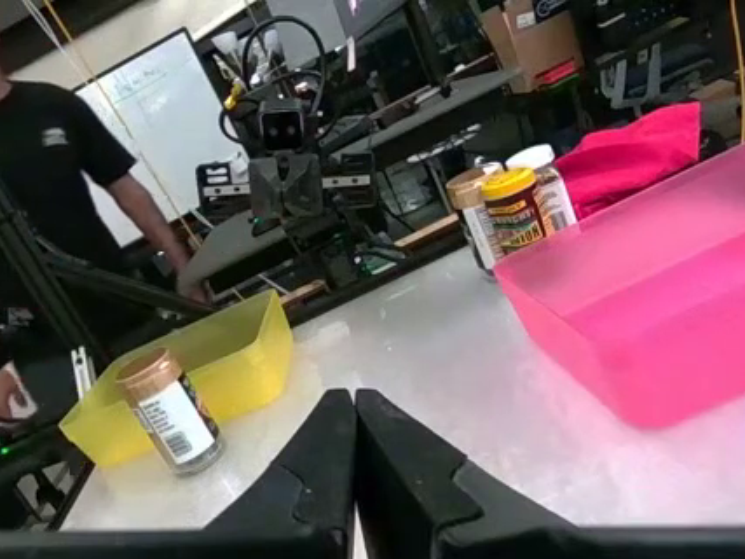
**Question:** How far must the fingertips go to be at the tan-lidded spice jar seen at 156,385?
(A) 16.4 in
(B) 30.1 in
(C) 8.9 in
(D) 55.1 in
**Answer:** (A) 16.4 in

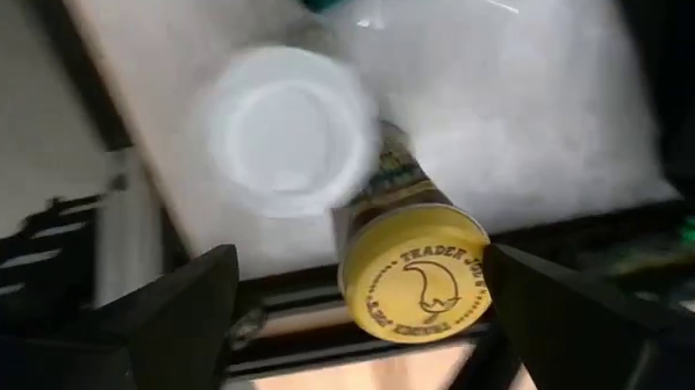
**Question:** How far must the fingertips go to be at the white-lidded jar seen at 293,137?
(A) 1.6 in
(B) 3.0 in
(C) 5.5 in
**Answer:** (A) 1.6 in

